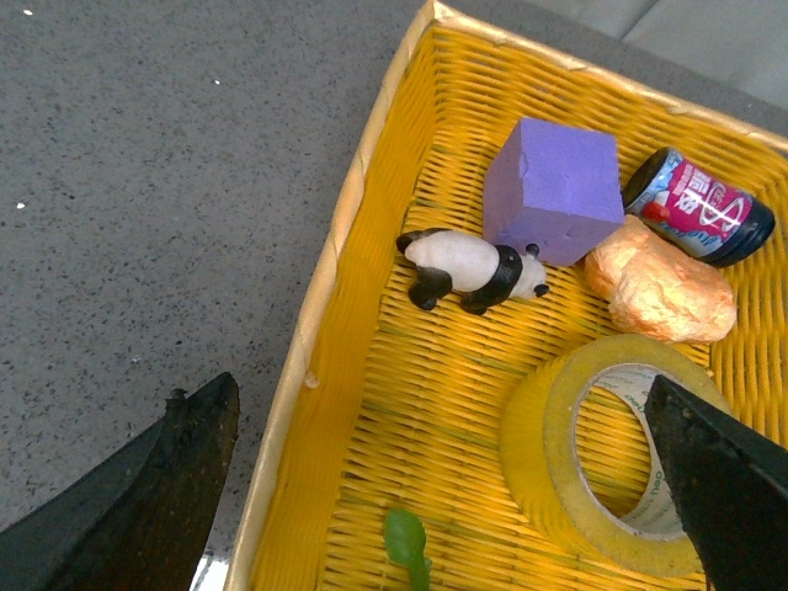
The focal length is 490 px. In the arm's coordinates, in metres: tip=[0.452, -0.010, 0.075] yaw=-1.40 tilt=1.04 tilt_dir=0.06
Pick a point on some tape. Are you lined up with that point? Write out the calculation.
Tape: at (622, 538)
Where the gripper would land if lowered straight down: (343, 495)
Gap right in the picture ≈ 0.119 m
Gap up in the picture ≈ -0.018 m
Picture right, in the arm's axes = (cos(yaw), sin(yaw)) = (cos(-1.40), sin(-1.40)) = (0.170, -0.985)
Picture up, in the arm's axes = (-sin(yaw), cos(yaw)) = (0.985, 0.170)
Move = gap right × picture right + gap up × picture up = 0.119 × (0.170, -0.985) + (-0.018) × (0.985, 0.170) = (0.003, -0.120) m
New position = tip + move = (0.452, -0.010) + (0.003, -0.120) = (0.455, -0.130) m
Distance to move = √(0.003² + (-0.120)²) = 0.120 m
Lined up (within 0.02 m)? 0.120 ≥ 0.02, so no
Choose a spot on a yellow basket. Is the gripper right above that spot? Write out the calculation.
Yellow basket: at (392, 394)
Where the gripper would land if lowered straight down: (343, 495)
Gap right in the picture ≈ 0.022 m
Gap up in the picture ≈ 0.052 m
Picture right, in the arm's axes = (cos(yaw), sin(yaw)) = (cos(-1.40), sin(-1.40)) = (0.170, -0.985)
Picture up, in the arm's axes = (-sin(yaw), cos(yaw)) = (0.985, 0.170)
Move = gap right × picture right + gap up × picture up = 0.022 × (0.170, -0.985) + 0.052 × (0.985, 0.170) = (0.055, -0.013) m
New position = tip + move = (0.452, -0.010) + (0.055, -0.013) = (0.507, -0.023) m
Distance to move = √(0.055² + (-0.013)²) = 0.057 m
Lined up (within 0.02 m)? 0.057 ≥ 0.02, so no
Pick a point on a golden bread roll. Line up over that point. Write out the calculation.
Golden bread roll: at (666, 296)
Where the gripper would land if lowered straight down: (343, 495)
Gap right in the picture ≈ 0.163 m
Gap up in the picture ≈ 0.103 m
Picture right, in the arm's axes = (cos(yaw), sin(yaw)) = (cos(-1.40), sin(-1.40)) = (0.170, -0.985)
Picture up, in the arm's axes = (-sin(yaw), cos(yaw)) = (0.985, 0.170)
Move = gap right × picture right + gap up × picture up = 0.163 × (0.170, -0.985) + 0.103 × (0.985, 0.170) = (0.129, -0.143) m
New position = tip + move = (0.452, -0.010) + (0.129, -0.143) = (0.581, -0.153) m
Distance to move = √(0.129² + (-0.143)²) = 0.193 m
Lined up to begin with (within 0.02 m)? 0.193 ≥ 0.02, so no
